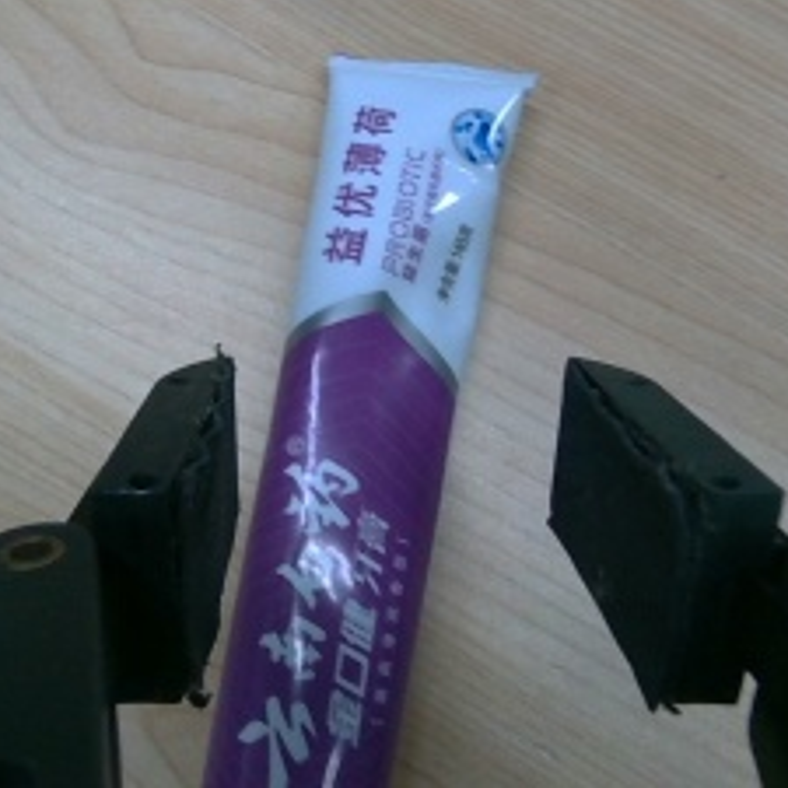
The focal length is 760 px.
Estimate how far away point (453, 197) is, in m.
0.156
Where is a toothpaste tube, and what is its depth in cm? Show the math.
Position in the image: (422, 117)
Opposite edges: (276, 414), (445, 444)
Size in pixels = √((445 - 276)² + (444 - 414)²) = 172 px
Real size ≈ 3.3 cm
Depth = focal length × real size / size in pixels = 760 × 3.3 / 172 = 14.6 cm
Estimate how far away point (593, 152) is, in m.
0.174
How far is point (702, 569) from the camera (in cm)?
7.0
